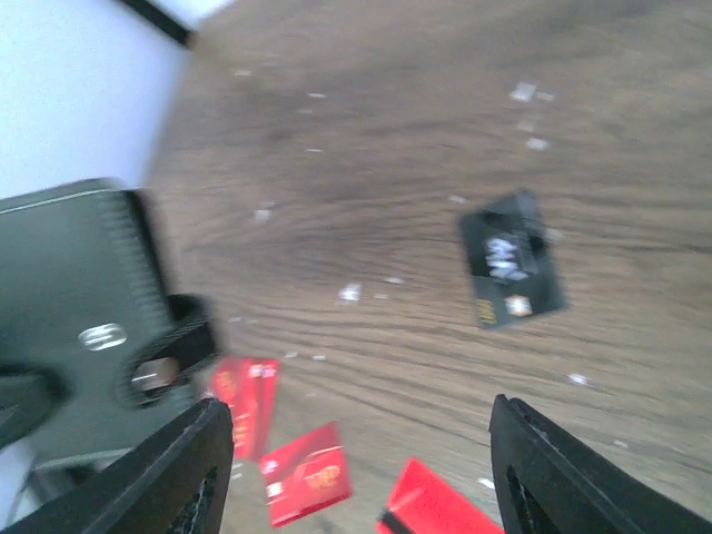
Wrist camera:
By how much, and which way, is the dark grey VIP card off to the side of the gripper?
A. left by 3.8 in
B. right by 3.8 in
B
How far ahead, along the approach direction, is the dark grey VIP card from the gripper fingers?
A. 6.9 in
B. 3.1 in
A
